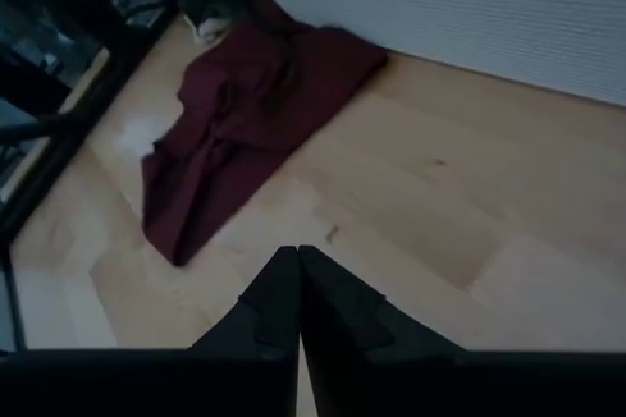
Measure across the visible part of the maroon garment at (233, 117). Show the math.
True size ≈ 23.7 cm
Edge pixels: (143, 207), (323, 28)
Apparent size = √((323 − 143)² + (207 − 28)²) = 254 px
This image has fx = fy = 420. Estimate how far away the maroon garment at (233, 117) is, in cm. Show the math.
Depth = focal length × true size / apparent size = 420 × 23.7 / 254 = 39.2 cm
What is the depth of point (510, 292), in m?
0.206
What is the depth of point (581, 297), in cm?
18.7
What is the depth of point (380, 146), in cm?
29.1
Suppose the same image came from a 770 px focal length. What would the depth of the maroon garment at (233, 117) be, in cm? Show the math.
Depth = focal length × true size / apparent size = 770 × 23.7 / 254 = 71.8 cm
